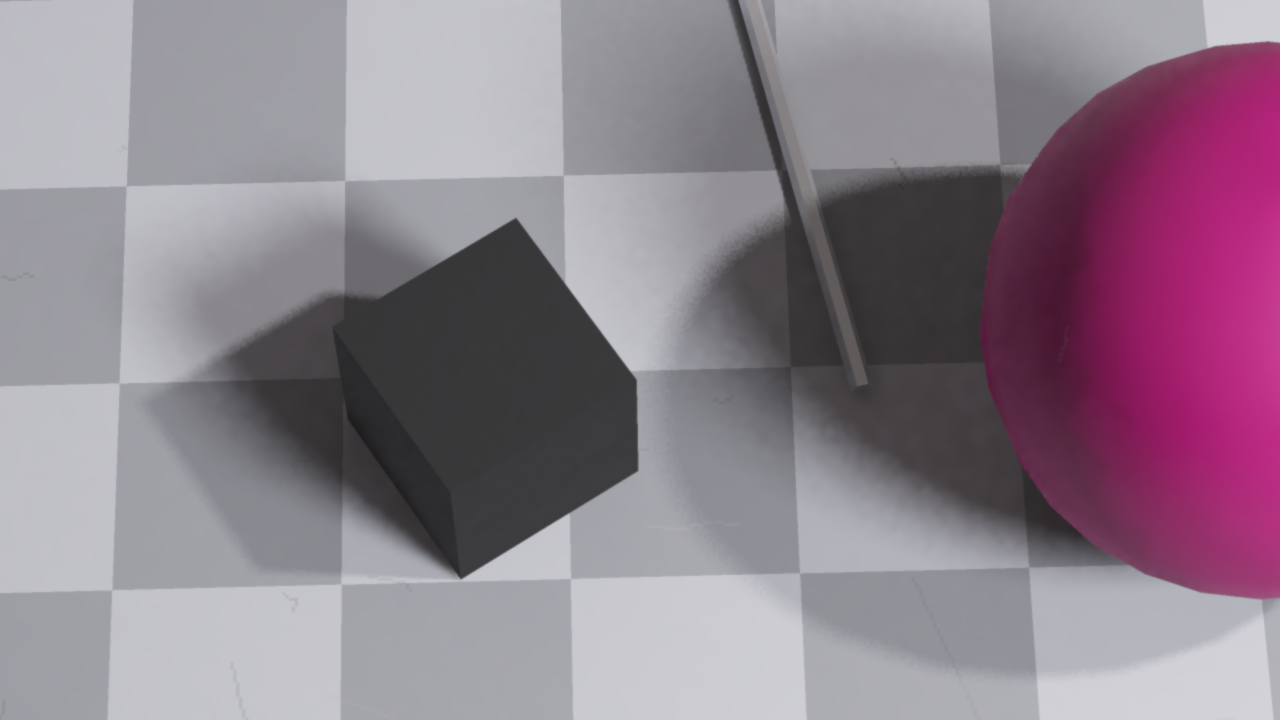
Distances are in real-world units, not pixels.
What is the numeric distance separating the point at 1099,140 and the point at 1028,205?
0.013 metres

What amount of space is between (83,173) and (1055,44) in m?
0.144

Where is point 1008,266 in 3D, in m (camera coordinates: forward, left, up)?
(0.527, -0.048, 0.012)

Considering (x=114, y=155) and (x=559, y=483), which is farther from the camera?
(x=114, y=155)

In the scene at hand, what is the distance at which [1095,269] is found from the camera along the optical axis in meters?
0.512

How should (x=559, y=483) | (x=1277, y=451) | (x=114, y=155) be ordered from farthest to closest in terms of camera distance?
(x=114, y=155), (x=559, y=483), (x=1277, y=451)

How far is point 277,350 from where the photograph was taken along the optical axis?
57.9cm

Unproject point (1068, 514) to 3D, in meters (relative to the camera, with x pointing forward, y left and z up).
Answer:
(0.535, -0.056, -0.020)

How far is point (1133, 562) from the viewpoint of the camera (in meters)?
0.534

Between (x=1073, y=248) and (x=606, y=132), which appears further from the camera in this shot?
(x=606, y=132)

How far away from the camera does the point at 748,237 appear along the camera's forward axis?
1.924 feet

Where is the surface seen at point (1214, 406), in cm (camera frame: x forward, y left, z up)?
(50.5, -7.2, -0.6)

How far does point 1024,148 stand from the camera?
0.593 metres

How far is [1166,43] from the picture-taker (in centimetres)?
60.0

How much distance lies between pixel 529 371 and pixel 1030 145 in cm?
9.3

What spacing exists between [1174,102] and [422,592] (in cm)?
12.6

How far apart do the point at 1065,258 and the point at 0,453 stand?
15.7 cm

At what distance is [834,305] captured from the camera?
0.578 metres

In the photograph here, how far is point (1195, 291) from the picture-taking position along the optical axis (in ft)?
1.655

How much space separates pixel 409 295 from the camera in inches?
21.63

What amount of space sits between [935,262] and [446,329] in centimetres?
7.9

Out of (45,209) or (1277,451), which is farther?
(45,209)

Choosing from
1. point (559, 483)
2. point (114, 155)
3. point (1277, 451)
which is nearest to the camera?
point (1277, 451)
